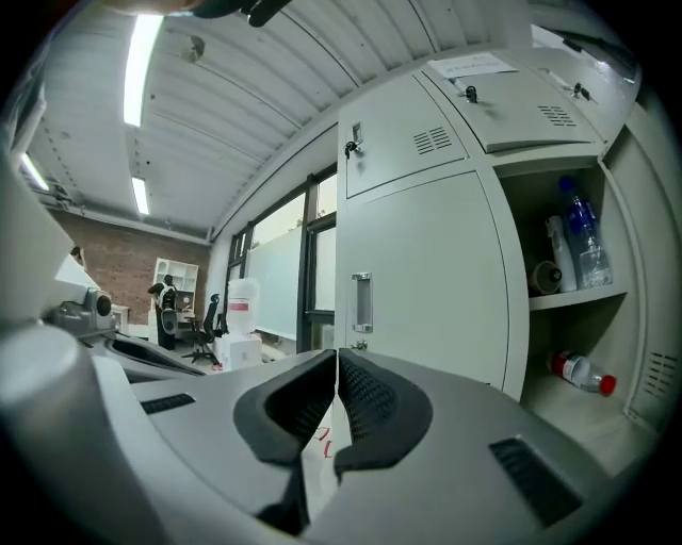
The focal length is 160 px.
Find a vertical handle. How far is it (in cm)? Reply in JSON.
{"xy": [363, 279], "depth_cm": 29.4}
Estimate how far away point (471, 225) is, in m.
0.193
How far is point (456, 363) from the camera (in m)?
0.176
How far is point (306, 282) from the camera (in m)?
1.426
